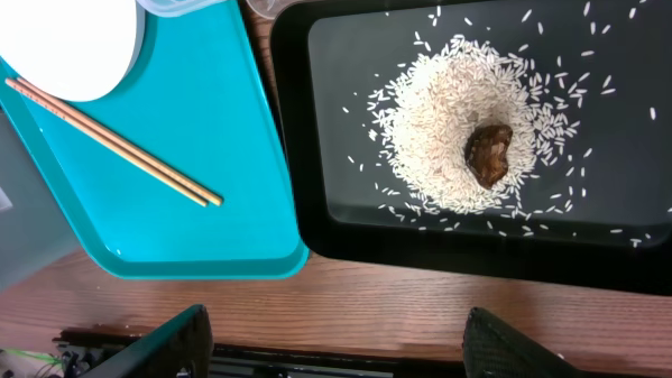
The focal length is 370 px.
[request] How much distance separates the camera from point (238, 47)?
[reply] 28.6 centimetres.
[request] Now find how far point (362, 92) is from point (599, 375).
[reply] 31.5 centimetres.
[request] Range to point (599, 375)?
[reply] 31.1 centimetres.
[request] Depth to point (35, 38), please.
[reply] 32.7 centimetres.
[request] Depth of point (411, 211) from the viewer?
[reply] 30.2 centimetres.
[request] Can you estimate how far point (238, 47) is from point (35, 38)?
[reply] 20.1 centimetres.
